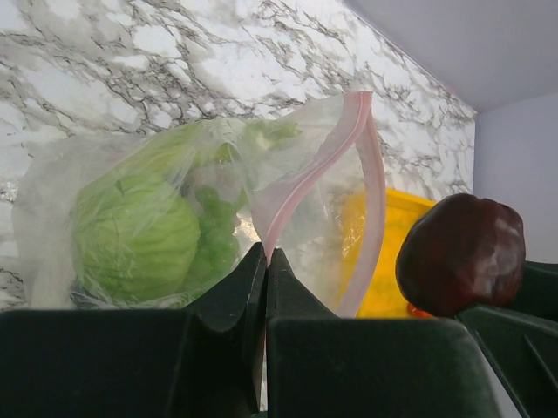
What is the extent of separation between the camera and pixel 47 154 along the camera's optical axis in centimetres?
34.6

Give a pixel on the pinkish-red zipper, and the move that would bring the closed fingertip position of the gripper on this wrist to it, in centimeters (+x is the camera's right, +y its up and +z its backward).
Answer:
[318,166], offset (2.4, 4.1, -1.4)

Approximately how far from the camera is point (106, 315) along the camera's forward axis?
0.033m

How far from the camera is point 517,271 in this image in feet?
0.619

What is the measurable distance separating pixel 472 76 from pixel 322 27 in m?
0.444

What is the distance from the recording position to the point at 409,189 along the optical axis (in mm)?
727

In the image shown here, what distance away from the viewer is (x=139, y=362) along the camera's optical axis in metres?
0.030

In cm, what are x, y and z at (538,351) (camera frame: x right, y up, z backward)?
(14.0, -7.5, -18.4)

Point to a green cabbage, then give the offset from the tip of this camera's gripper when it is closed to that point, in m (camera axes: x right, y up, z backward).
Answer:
[135,236], offset (-0.088, 0.004, -0.070)

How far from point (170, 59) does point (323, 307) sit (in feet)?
1.428

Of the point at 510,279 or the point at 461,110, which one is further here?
the point at 461,110

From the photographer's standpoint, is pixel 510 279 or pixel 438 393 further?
pixel 510 279

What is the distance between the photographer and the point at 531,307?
247 millimetres

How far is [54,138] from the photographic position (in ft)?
1.149

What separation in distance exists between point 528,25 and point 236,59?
22.64 inches

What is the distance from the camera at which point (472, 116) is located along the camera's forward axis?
3.051ft

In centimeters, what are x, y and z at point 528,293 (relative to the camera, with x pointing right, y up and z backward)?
(18.0, -5.8, -24.5)

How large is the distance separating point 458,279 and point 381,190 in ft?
0.216

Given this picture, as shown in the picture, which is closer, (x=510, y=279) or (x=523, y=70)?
(x=510, y=279)
